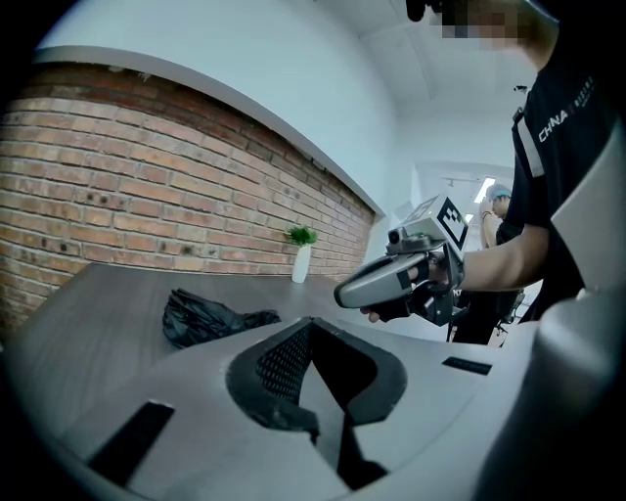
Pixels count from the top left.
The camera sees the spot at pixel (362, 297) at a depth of 13.8 centimetres.
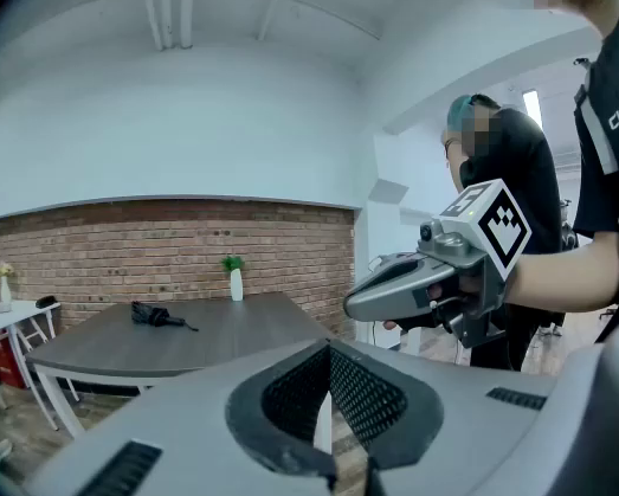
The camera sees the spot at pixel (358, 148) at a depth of 150.8 centimetres.
